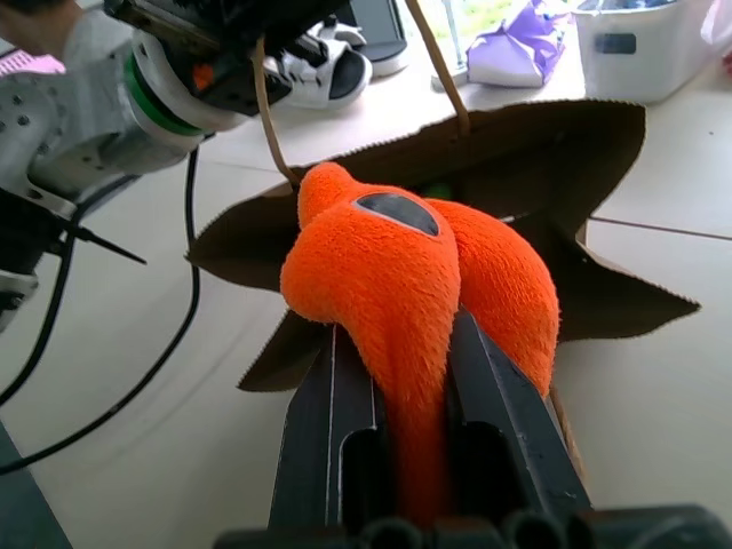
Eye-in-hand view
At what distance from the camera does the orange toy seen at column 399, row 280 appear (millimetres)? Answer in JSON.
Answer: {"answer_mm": 74}
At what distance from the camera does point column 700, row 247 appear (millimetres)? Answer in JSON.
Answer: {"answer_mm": 288}
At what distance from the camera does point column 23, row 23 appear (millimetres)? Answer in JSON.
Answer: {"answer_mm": 906}
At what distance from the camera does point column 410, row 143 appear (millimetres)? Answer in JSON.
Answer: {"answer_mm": 175}
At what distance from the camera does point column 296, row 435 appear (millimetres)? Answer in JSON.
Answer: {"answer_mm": 61}
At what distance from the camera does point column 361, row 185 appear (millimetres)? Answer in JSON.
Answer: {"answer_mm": 105}
